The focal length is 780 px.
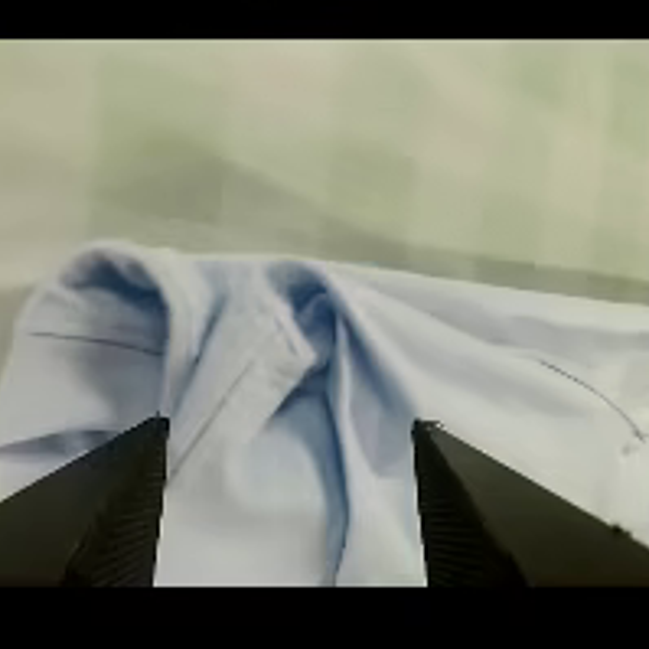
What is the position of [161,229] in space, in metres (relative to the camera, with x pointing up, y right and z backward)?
(0.026, -0.045, -0.214)

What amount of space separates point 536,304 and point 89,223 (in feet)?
0.62

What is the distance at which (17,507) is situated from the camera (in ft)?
0.29

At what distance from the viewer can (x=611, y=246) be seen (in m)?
0.36

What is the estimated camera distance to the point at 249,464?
0.786 ft

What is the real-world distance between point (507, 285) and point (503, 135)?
59 mm

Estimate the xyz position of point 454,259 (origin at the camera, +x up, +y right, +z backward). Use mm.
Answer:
(24, 48, -293)

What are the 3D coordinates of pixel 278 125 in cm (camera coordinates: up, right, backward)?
(6.0, -1.4, -23.6)

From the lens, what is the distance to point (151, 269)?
0.645 ft

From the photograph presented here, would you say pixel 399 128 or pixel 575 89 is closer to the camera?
pixel 399 128

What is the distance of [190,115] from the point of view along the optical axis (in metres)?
0.22

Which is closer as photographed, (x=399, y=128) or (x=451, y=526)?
(x=451, y=526)

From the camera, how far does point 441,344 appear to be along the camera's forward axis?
281 millimetres

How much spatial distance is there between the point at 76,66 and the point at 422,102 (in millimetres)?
126

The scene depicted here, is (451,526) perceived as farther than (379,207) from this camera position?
No

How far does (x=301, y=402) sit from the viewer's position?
0.25 m

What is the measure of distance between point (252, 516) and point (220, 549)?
0.01m

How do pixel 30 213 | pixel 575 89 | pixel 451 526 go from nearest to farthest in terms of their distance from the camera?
pixel 451 526, pixel 30 213, pixel 575 89

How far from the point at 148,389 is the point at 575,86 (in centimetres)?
22.9

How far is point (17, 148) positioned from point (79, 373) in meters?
0.06

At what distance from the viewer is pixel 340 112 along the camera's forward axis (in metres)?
0.25

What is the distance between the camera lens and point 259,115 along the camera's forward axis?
0.759 feet

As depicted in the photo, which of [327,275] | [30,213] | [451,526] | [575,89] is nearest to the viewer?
[451,526]
